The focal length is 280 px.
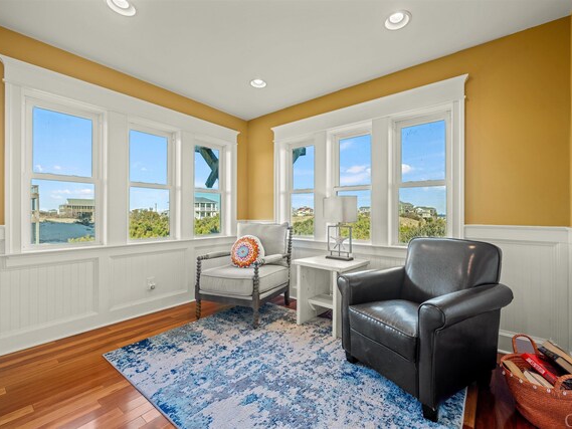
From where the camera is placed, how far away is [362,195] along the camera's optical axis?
10.6ft

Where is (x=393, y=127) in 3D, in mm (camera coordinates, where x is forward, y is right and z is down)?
(2916, 1131, -914)

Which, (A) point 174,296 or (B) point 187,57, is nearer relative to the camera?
(B) point 187,57

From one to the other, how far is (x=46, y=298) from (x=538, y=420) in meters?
3.54

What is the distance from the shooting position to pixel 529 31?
2119 mm

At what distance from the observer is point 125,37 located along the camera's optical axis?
93.7 inches

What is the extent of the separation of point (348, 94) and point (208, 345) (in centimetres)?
292

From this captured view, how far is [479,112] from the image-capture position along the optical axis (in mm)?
2361

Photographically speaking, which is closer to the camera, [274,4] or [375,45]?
[274,4]

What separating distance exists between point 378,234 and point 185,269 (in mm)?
2329

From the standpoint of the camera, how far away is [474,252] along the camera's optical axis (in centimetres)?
191

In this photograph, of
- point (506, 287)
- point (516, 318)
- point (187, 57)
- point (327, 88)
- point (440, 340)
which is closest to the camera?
point (440, 340)

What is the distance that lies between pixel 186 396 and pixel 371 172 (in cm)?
253

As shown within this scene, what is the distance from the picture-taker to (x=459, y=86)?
2.41 meters

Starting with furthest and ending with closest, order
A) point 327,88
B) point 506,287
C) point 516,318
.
point 327,88
point 516,318
point 506,287

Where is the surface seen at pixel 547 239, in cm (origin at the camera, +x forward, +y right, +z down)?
(205, 198, 19)

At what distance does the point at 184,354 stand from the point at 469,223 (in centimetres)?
261

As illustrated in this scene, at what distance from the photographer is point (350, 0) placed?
6.22ft

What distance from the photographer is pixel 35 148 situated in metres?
2.58

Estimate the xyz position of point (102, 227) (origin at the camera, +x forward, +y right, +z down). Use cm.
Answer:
(293, -183, 13)

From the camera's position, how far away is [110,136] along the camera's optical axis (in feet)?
9.53

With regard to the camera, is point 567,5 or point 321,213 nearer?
point 567,5

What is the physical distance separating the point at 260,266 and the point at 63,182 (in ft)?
6.64
